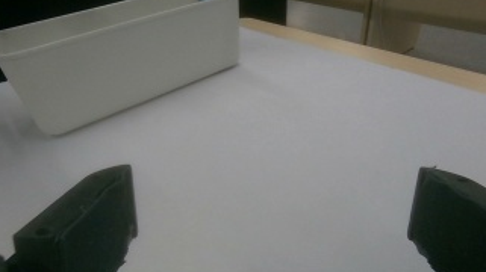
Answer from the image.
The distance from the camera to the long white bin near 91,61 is 33.1 cm.
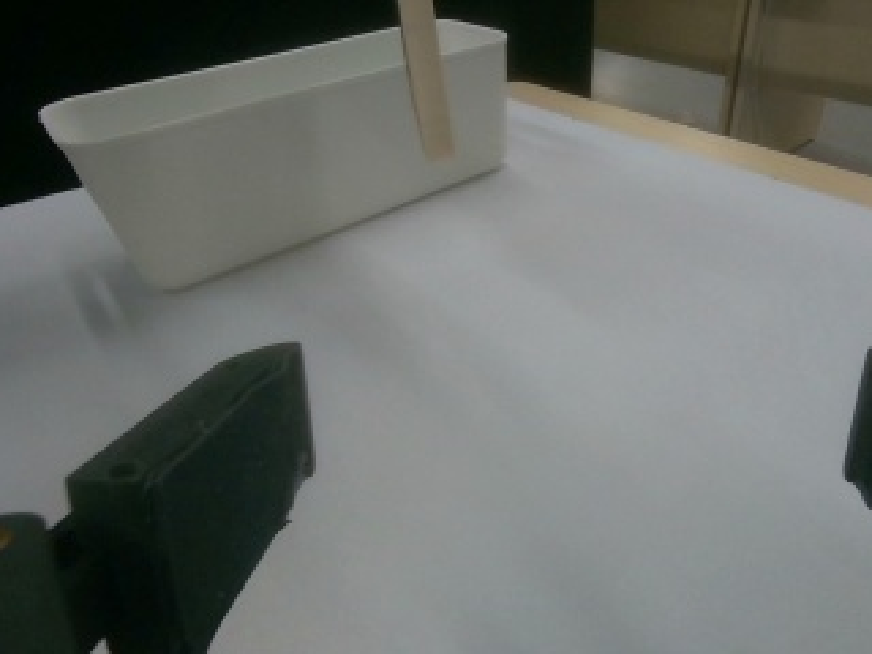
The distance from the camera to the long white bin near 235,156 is 32.9 cm.
